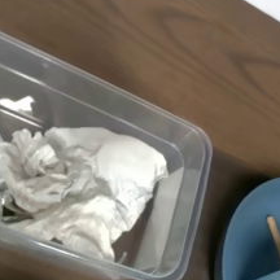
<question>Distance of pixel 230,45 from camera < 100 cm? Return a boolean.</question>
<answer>true</answer>
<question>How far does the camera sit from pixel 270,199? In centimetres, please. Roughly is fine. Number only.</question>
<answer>43</answer>
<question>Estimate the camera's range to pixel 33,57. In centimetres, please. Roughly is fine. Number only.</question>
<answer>33</answer>
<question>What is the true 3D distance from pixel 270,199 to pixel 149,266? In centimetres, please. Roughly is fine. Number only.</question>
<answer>16</answer>
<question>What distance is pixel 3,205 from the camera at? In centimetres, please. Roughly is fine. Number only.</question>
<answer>35</answer>
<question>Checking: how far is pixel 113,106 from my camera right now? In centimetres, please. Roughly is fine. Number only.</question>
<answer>35</answer>
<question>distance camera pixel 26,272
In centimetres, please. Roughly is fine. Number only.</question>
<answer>35</answer>
